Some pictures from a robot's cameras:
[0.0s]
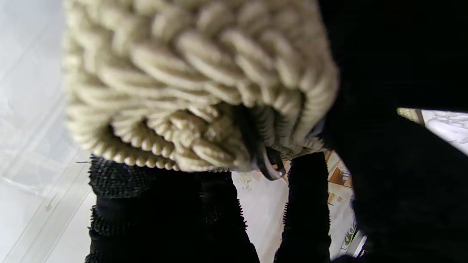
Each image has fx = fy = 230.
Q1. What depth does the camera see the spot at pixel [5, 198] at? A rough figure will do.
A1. 31 centimeters

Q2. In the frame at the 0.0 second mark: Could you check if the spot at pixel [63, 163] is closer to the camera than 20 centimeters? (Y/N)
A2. N

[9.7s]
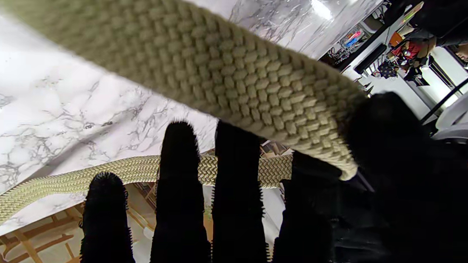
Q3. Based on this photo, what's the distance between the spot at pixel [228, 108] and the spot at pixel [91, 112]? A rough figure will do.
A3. 25 centimeters

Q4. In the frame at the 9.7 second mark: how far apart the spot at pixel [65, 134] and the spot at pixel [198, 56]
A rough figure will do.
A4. 27 centimeters

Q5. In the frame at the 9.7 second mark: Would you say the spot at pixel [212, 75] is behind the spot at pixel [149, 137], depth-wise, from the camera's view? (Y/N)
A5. N

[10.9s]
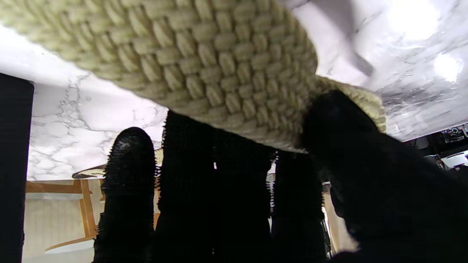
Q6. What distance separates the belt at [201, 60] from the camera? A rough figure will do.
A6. 6 centimeters

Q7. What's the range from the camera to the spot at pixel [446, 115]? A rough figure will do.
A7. 51 centimeters

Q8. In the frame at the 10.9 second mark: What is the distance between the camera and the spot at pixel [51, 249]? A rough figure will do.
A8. 47 centimeters

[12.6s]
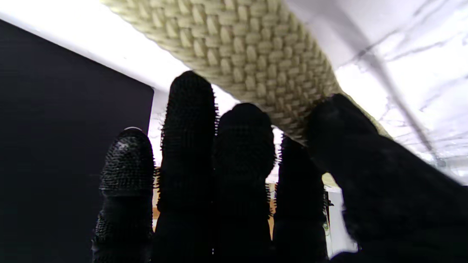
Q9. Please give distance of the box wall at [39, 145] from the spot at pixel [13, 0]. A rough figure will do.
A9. 8 centimeters

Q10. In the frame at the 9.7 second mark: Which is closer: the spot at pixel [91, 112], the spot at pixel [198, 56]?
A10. The spot at pixel [198, 56]

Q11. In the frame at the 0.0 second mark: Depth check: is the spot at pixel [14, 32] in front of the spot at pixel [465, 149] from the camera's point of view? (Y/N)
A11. Y

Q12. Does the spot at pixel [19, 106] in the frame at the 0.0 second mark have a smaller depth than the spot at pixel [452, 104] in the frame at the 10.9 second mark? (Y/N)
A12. Y

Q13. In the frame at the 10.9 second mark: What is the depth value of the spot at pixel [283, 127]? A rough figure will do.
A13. 8 centimeters

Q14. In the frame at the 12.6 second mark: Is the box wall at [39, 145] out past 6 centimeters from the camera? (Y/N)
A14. Y

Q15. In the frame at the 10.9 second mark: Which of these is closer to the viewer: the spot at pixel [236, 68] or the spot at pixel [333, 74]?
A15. The spot at pixel [236, 68]

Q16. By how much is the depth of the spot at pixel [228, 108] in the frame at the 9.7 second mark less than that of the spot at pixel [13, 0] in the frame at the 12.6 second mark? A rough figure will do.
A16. 5 centimeters

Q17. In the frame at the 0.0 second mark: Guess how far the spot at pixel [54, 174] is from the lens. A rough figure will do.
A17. 34 centimeters

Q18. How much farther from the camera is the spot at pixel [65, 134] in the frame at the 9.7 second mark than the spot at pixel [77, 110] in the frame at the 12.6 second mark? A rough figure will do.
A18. 11 centimeters

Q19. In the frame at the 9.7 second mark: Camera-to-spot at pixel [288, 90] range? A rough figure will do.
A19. 8 centimeters

